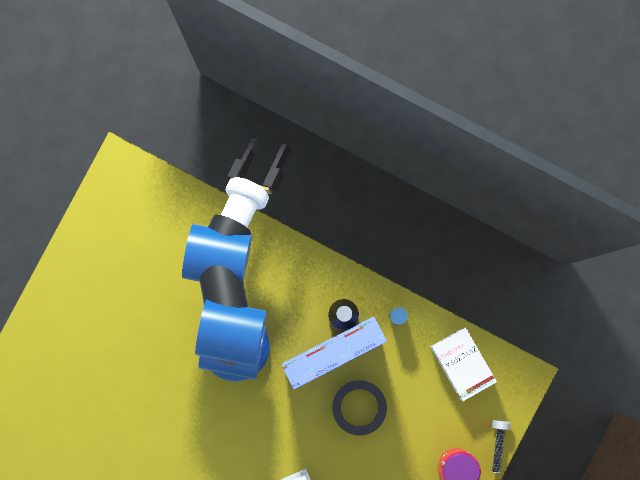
### If I'm looking through this camera, how far away is the box located at (333, 352)?
Options: 4.8 m | 3.1 m
3.1 m

### Find the distance between point (417, 275) and the camera.
Options: 4.2 m | 6.5 m
4.2 m

### Which object lies further away from the lens, the bolt located at (499, 443) or point (480, 319)?
Options: point (480, 319) | the bolt located at (499, 443)
point (480, 319)

